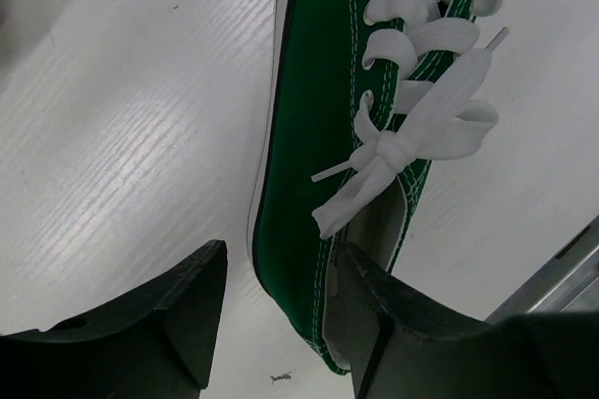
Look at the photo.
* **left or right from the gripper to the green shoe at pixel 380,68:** right
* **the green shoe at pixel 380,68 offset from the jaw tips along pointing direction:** 3.7 cm
